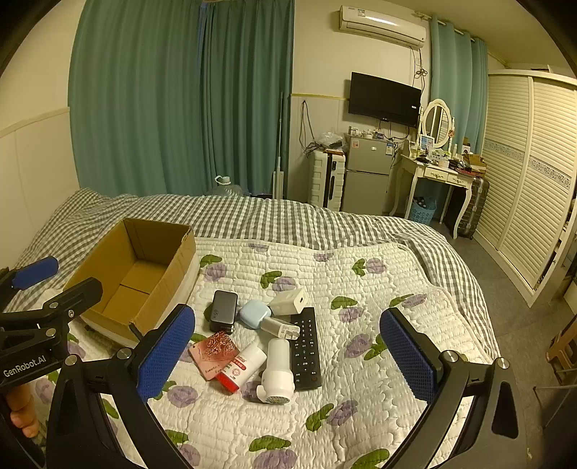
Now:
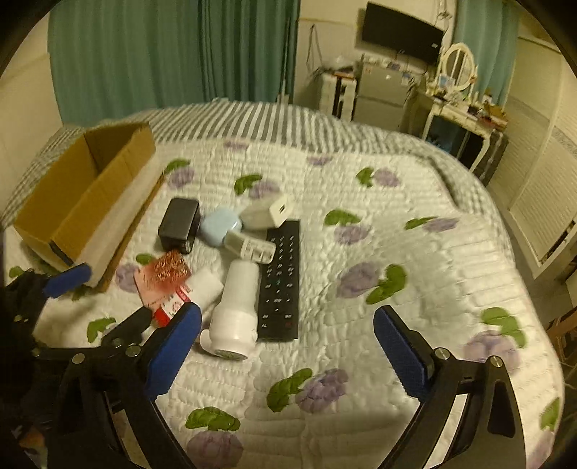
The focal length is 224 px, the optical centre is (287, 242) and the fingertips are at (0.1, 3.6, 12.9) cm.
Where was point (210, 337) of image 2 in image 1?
[264, 389]
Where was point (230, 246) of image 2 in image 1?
[266, 329]
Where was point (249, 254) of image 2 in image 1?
[284, 334]
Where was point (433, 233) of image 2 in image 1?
[408, 309]
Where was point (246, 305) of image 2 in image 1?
[285, 367]
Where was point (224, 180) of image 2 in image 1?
[252, 275]
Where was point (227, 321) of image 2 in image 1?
[274, 378]
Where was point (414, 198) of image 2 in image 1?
[396, 280]
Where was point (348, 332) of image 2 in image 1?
[354, 379]
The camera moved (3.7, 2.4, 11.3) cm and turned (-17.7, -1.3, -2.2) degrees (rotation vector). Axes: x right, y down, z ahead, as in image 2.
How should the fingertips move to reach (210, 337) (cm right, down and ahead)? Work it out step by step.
In image 1: (264, 389)
Lens distortion: large, but it mostly cancels out here
With the camera's turn undone = (264, 389) rotated by (17.7, 1.3, 2.2) degrees = (268, 304)
Shift in x = 268 - 210 = 58 px
Pixels from centre = 268 - 287 = -19 px
Depth = (focal length × move right - pixels from centre × move ahead) / shift = (224 × 3.7 - (-19) × 11.3) / 58 = (828.8 - (-214.7)) / 58 = 1043.5 / 58 = 18.0 cm
Right of the camera ≈ -6.9 cm
Down from the camera ≈ 8.5 cm
Offset = (right, down, depth) - fingertips = (-6.9, 8.5, 18.0) - (0.1, 3.6, 12.9) = (-7.0, 4.9, 5.1) cm
Between the fingers? no
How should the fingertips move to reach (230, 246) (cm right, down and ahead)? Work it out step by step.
In image 1: (266, 329)
Lens distortion: small
With the camera's turn undone = (266, 329) rotated by (17.7, 1.3, 2.2) degrees = (271, 255)
Shift in x = 271 - 230 = 41 px
Pixels from centre = 271 - 287 = -16 px
Depth = (focal length × move right - pixels from centre × move ahead) / shift = (224 × 3.7 - (-16) × 11.3) / 41 = (828.8 - (-180.8)) / 41 = 1009.6 / 41 = 24.6 cm
Right of the camera ≈ -6.4 cm
Down from the camera ≈ 0.5 cm
Offset = (right, down, depth) - fingertips = (-6.4, 0.5, 24.6) - (0.1, 3.6, 12.9) = (-6.5, -3.1, 11.7) cm
Between the fingers? no
